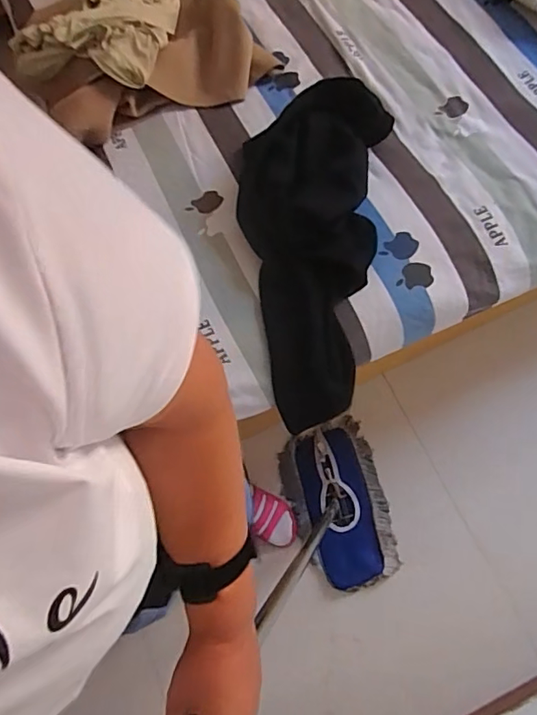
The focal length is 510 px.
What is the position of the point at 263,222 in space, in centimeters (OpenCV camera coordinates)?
(-0.1, -23.4, 90.9)

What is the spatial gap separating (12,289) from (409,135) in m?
1.040

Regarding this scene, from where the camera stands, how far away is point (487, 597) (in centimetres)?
114.4

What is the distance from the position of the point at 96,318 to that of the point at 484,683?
4.235 feet

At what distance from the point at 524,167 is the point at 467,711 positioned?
1.170m

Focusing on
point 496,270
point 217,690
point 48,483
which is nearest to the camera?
point 48,483

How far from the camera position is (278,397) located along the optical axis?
97.2cm

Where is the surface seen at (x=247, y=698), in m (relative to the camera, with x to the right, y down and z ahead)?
(-0.014, 0.283, 0.430)

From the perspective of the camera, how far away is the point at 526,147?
97.9 centimetres

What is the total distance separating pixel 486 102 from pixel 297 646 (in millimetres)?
1304

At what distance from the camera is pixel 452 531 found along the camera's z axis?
1.196 meters

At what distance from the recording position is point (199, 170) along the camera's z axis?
1.068m

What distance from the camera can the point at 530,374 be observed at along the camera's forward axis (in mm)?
1526

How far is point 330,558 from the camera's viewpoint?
1230 mm

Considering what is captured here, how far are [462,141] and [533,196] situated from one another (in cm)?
18.9

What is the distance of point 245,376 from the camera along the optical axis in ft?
2.959

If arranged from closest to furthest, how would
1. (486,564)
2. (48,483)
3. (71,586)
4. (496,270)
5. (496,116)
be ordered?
(48,483) → (71,586) → (496,270) → (496,116) → (486,564)

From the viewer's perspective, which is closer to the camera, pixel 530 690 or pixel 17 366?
pixel 17 366

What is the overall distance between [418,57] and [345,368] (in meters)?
0.734

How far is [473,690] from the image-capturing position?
110.1 cm

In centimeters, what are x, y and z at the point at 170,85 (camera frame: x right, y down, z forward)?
(-20.3, -59.6, 117.2)

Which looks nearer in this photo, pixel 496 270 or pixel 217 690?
pixel 217 690
